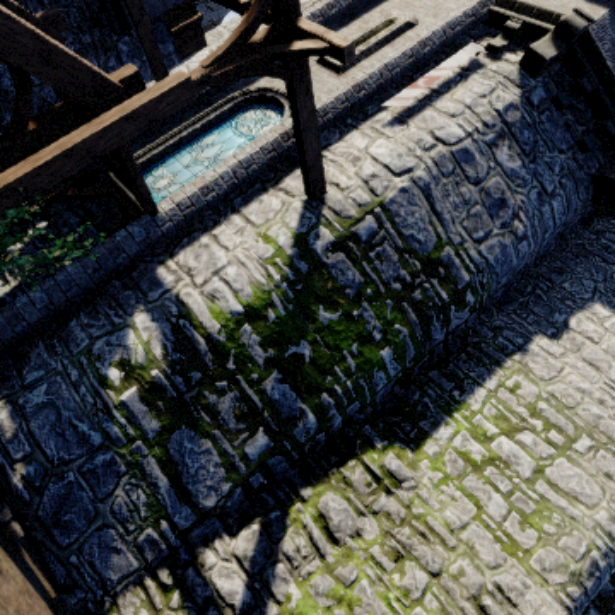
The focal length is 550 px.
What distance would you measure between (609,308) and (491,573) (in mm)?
5963

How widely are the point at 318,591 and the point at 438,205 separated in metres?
6.87

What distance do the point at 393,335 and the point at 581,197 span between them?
5.53 m

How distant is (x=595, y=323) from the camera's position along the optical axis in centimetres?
1189

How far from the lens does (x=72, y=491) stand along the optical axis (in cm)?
840

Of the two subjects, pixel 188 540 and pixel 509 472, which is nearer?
pixel 188 540

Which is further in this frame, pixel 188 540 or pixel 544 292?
pixel 544 292

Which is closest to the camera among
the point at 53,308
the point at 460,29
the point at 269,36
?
the point at 269,36

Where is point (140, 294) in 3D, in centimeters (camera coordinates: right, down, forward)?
(-292, -26, 936)

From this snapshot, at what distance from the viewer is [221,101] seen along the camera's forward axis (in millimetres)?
11785

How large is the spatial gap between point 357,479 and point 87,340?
5.20 m

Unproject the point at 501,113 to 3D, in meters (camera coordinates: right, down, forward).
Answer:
(3.93, -4.01, 11.05)

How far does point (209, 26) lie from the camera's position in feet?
200

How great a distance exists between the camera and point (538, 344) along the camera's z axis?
38.7 ft

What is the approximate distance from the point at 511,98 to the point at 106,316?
9077 millimetres

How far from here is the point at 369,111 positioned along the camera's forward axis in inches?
441

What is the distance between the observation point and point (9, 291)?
9662 millimetres

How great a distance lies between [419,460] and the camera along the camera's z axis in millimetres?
10856

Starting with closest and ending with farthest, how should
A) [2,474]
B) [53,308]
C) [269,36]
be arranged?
1. [269,36]
2. [2,474]
3. [53,308]

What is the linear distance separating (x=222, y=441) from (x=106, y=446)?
1825mm

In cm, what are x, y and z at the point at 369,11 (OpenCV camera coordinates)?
(159, -761, 1323)

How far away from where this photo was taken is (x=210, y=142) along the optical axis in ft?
37.9
